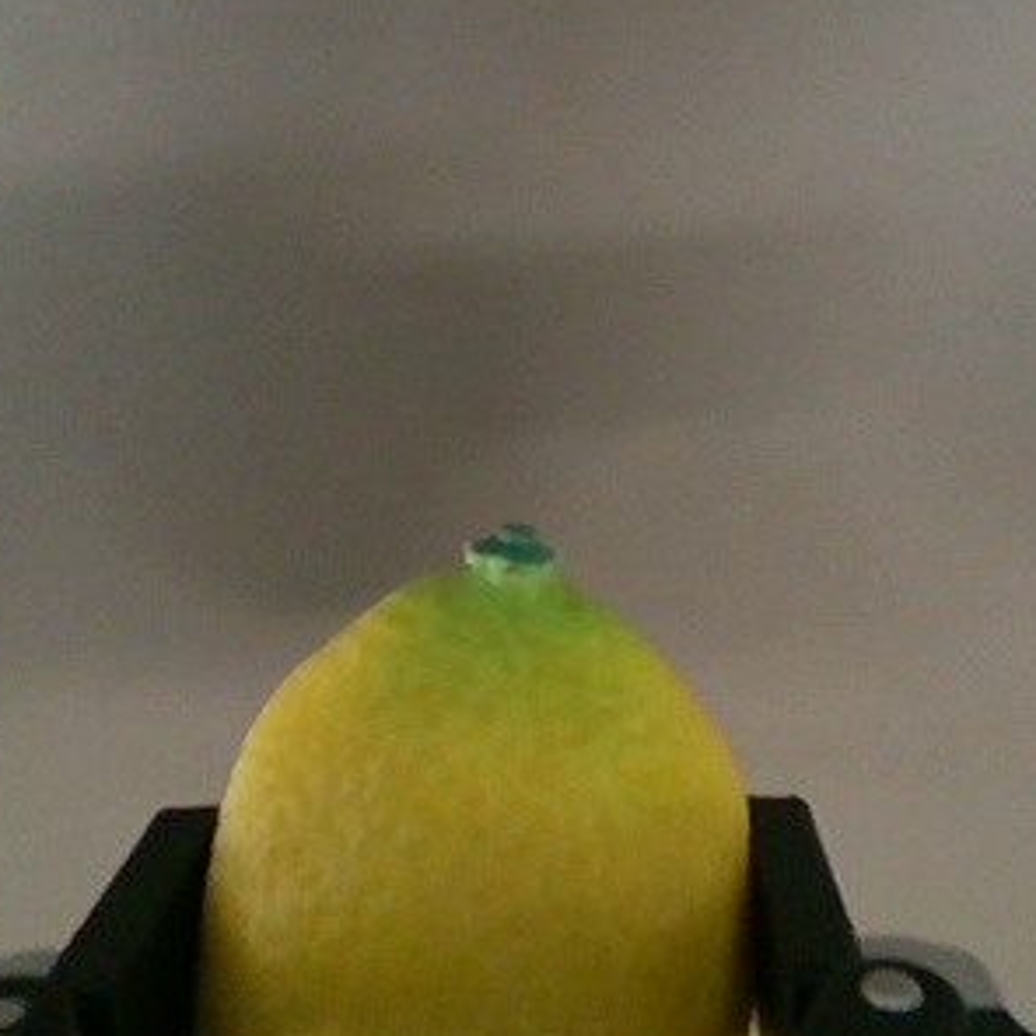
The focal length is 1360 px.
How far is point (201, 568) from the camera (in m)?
0.312
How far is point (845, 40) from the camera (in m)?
0.233
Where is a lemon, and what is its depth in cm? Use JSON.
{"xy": [474, 964], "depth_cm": 11.9}
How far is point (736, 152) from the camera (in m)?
0.246
